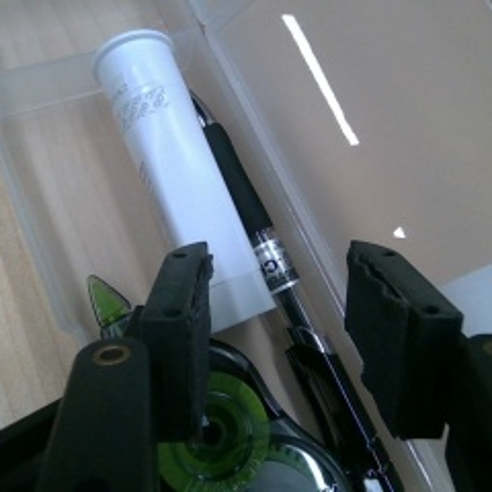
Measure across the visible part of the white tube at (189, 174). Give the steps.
Actual size ~ 1.9 cm
Endpoints: (152, 189), (215, 164)
Size in the image = sqrt((215 - 152)**2 + (189 - 164)**2) = 68 px
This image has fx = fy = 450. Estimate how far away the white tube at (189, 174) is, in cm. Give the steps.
Depth = focal length * actual size / size in the image = 450 * 1.9 / 68 = 12.6 cm
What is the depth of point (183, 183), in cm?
12.3
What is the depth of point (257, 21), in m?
0.17
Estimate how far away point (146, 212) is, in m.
0.14
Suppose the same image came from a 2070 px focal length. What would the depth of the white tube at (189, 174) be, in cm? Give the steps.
Depth = focal length * actual size / size in the image = 2070 * 1.9 / 68 = 57.8 cm
